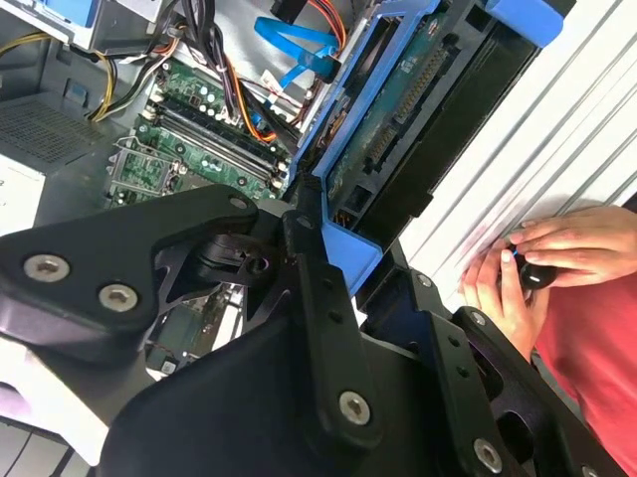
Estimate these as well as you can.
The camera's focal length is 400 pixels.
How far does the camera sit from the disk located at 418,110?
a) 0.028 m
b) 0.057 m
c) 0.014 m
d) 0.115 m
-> d
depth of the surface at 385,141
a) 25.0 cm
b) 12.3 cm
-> b
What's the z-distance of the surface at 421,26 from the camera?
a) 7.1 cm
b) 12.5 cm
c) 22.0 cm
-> b
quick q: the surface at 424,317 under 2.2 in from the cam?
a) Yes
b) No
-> b
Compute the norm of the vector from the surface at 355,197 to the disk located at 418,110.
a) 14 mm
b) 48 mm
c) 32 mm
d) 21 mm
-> c
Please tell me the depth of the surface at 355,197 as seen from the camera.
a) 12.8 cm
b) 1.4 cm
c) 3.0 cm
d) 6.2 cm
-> a
